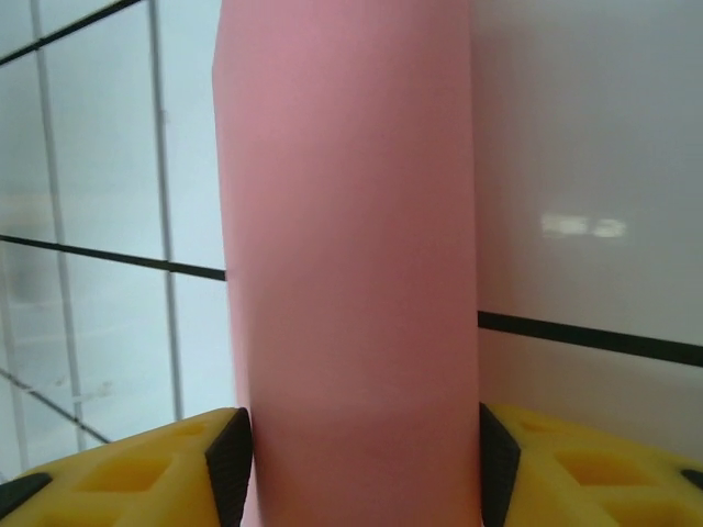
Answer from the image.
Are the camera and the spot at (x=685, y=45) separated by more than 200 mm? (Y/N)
N
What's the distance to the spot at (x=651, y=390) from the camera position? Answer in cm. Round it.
Approximately 8 cm
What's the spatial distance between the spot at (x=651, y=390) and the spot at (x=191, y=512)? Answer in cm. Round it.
Approximately 8 cm
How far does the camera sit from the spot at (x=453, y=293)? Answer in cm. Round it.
Approximately 8 cm
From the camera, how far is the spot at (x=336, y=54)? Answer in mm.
Approximately 72 mm
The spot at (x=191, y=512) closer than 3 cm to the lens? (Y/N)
N
